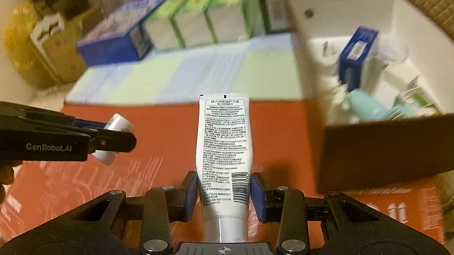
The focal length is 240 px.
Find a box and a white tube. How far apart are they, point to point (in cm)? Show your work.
Box: at (398, 149), depth ≈ 17.0 cm
White tube: at (223, 149), depth ≈ 15.8 cm
Difference in the image plane ≈ 15.9 cm
Depth difference = 17.0 - 15.8 = 1.2 cm
Straight-line distance = √(difference in the image plane² + depth difference²) = √(15.9² + 1.2²) = 15.9 cm
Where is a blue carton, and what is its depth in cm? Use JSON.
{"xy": [355, 58], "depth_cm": 28.3}
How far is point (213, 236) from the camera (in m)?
0.126
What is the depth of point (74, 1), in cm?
155.6
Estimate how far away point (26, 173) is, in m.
0.389
